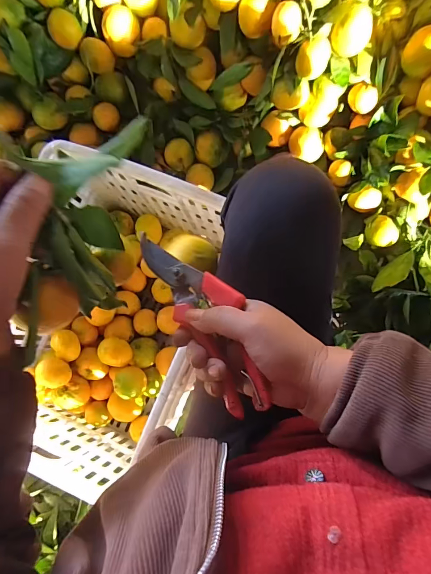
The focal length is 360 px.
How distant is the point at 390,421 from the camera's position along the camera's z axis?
22.0 centimetres

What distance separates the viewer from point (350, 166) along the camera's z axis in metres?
0.715

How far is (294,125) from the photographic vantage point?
74.4 centimetres

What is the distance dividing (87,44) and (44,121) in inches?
6.21

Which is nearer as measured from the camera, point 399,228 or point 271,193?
point 271,193

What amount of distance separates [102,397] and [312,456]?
1.862 feet

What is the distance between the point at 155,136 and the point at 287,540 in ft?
2.388

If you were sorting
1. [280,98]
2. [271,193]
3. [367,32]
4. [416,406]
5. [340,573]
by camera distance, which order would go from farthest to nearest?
[280,98] > [367,32] > [271,193] > [416,406] > [340,573]

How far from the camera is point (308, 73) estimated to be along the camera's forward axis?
0.627 metres

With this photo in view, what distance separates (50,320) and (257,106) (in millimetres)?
573

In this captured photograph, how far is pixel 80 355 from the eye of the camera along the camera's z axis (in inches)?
26.83

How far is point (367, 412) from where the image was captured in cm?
22.7

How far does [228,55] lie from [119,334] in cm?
55.5

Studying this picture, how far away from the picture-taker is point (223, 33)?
0.675 metres

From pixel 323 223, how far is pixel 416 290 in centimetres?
44.0

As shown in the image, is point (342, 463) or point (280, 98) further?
point (280, 98)

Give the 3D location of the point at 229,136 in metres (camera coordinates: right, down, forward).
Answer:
(0.027, -0.288, 0.749)

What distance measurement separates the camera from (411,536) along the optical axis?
161 mm

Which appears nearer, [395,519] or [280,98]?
[395,519]

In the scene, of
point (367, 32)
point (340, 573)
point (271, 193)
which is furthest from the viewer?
point (367, 32)

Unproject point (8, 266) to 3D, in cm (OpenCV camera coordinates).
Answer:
(-13.7, -1.2, 24.0)

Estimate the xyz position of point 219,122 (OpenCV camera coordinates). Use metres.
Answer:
(0.008, -0.309, 0.737)

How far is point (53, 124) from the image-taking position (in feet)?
2.467
